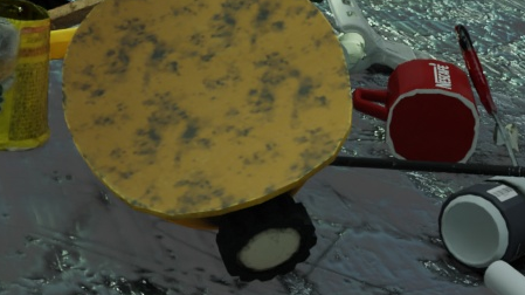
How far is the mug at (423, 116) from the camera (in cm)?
102.9
